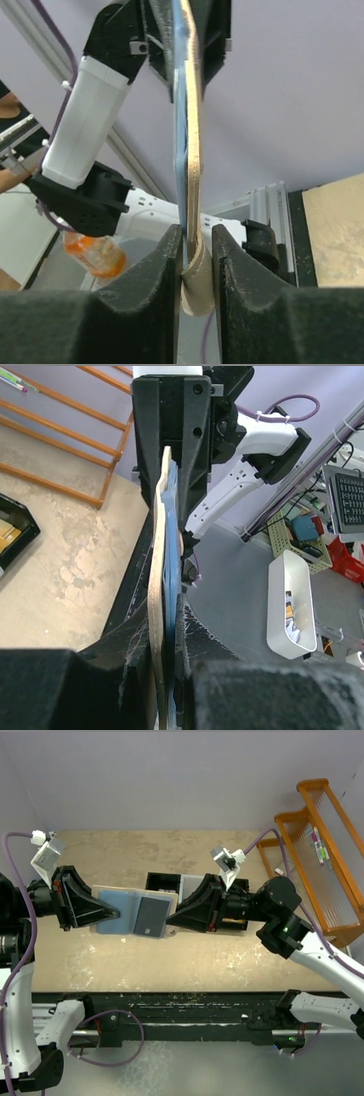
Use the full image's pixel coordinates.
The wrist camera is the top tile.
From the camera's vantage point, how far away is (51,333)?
32 millimetres

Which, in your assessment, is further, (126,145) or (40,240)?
(40,240)

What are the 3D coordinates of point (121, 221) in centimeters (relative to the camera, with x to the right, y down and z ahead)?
(-8.5, 5.7, 48.2)

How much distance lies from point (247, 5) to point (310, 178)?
1.318 feet

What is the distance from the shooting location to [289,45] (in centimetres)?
60.2

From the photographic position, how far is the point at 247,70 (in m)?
0.647

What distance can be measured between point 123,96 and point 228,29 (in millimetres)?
161

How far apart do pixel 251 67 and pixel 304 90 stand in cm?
11.5

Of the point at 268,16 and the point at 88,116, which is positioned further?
the point at 268,16

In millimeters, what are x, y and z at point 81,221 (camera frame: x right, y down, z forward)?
(-141, 56, 477)

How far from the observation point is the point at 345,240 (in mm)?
600

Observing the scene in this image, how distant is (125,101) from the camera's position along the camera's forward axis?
2.415ft

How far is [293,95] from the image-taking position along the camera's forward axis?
2.159 ft

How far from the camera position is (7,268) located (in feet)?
8.805

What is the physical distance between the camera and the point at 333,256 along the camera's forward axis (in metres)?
0.589

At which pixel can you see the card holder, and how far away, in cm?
[192, 155], 11.5 cm

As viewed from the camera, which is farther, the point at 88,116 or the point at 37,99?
the point at 37,99

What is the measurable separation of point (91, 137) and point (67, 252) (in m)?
0.510
